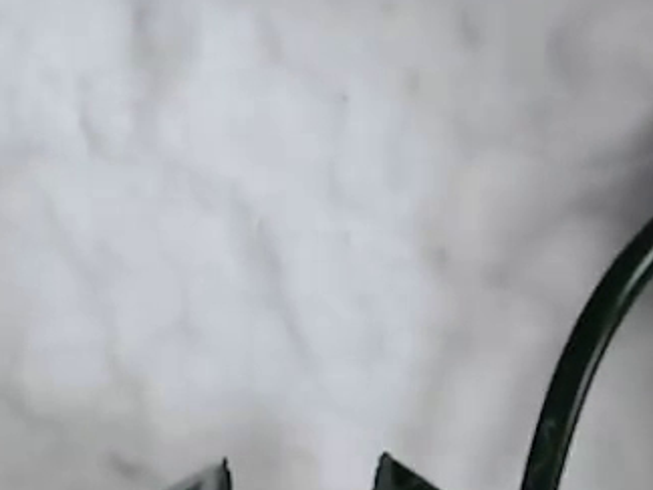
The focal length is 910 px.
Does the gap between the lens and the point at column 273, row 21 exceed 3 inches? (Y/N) Y.
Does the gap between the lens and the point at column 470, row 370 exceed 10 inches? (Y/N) N.
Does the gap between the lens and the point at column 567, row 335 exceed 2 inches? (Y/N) Y.
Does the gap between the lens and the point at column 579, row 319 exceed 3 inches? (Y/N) Y.
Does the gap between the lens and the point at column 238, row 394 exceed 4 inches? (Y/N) Y.
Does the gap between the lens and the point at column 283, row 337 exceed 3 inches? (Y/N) Y.
